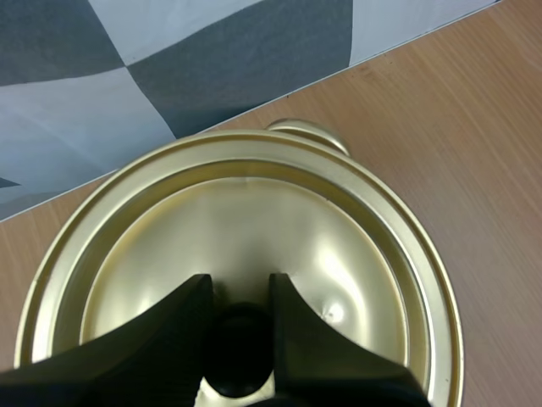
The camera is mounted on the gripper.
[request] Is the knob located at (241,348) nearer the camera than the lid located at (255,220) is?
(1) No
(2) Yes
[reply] 2
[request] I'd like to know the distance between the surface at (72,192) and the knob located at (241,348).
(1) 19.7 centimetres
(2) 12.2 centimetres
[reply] 1
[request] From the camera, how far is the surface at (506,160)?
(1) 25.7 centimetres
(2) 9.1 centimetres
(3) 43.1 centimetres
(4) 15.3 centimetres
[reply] 1
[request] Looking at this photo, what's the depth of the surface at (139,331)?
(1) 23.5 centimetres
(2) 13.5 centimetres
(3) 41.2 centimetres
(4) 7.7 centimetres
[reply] 4
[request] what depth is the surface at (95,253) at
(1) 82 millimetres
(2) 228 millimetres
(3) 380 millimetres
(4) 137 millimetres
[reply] 4
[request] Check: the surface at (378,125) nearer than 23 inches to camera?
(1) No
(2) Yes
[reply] 2
